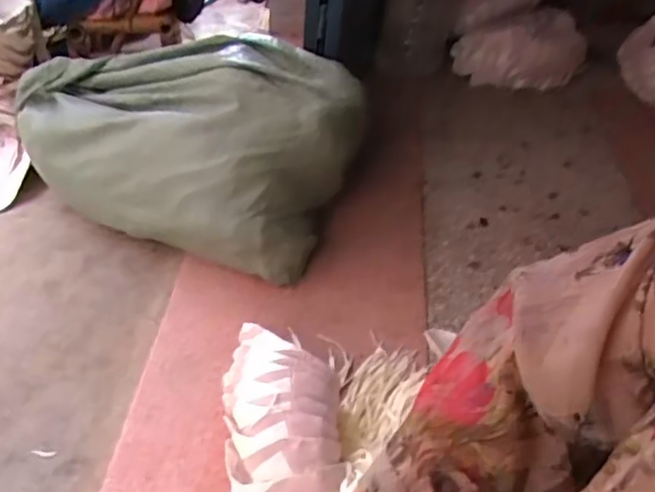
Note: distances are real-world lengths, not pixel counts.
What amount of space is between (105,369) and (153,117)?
0.48 metres

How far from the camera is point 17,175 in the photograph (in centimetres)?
140.8

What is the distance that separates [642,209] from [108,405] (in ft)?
4.23

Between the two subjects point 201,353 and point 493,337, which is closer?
point 493,337

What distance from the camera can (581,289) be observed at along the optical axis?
0.33m

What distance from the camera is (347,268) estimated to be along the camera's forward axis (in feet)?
4.26

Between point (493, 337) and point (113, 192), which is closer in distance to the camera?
point (493, 337)

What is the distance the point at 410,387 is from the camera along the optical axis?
3.558 ft

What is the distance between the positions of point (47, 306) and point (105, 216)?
0.721ft

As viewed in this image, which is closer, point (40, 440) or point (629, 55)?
point (40, 440)

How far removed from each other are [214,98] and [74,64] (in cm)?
36.1

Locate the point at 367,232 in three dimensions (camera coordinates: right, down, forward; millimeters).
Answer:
(88, -30, 1377)

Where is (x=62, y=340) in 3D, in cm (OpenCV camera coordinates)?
(-49.7, 17.7, 113.5)

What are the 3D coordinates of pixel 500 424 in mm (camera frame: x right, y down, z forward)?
(89, 92, 321)

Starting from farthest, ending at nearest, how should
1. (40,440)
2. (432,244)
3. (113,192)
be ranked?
(432,244), (113,192), (40,440)

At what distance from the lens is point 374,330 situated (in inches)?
47.09

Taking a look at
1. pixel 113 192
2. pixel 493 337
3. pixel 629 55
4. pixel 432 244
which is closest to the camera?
pixel 493 337

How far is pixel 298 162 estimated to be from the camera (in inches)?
48.06

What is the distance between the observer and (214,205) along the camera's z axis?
3.733 feet

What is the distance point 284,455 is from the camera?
82.8 cm

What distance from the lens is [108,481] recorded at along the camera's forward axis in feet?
3.06

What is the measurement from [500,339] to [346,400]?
72.8 centimetres

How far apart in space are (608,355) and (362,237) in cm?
107.8
